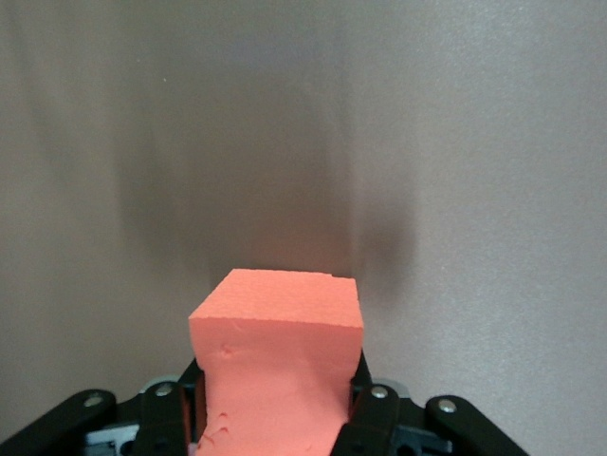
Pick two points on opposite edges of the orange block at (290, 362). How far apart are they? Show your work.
Real size ~ 5.4 cm
Edge pixels: (198, 362), (357, 362)
Apparent size = 357 - 198 = 159 px
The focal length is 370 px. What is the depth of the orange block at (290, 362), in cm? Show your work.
Depth = focal length * real size / apparent size = 370 * 5.4 / 159 = 12.6 cm
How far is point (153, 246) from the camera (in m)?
0.193
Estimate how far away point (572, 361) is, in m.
0.159
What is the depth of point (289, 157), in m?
0.171
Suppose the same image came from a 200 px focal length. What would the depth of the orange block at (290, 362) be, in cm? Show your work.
Depth = focal length * real size / apparent size = 200 * 5.4 / 159 = 6.8 cm
